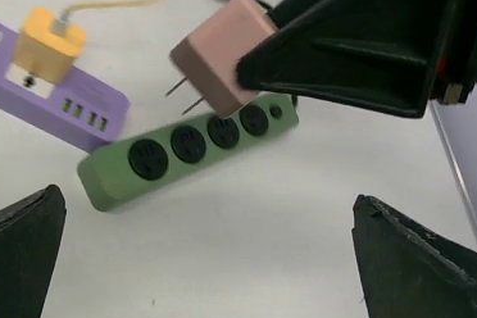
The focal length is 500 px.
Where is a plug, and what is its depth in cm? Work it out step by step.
Pixel: (51, 44)
Opposite edges: (19, 31), (74, 59)
Apparent span = sqrt((74 - 19)^2 + (59 - 31)^2) = 62 px
Actual span: about 4.0 cm
Distance = focal length * actual span / apparent span = 500 * 4.0 / 62 = 32.3 cm
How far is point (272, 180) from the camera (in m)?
0.53
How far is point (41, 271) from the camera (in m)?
0.13
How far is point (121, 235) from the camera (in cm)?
40.8
